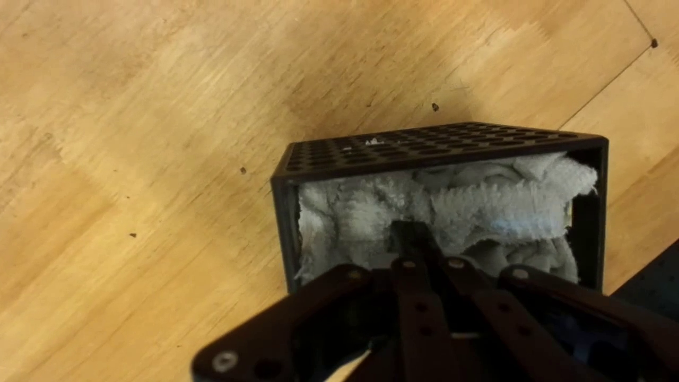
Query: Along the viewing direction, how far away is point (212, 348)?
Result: About 0.085 m from the camera.
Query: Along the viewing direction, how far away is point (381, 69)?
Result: About 0.274 m from the camera.
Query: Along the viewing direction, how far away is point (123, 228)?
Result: About 0.286 m from the camera.
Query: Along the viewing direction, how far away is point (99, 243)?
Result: About 0.287 m from the camera.
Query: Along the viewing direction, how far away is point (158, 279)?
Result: About 0.296 m from the camera.
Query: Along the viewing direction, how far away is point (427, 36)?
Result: About 0.271 m from the camera.
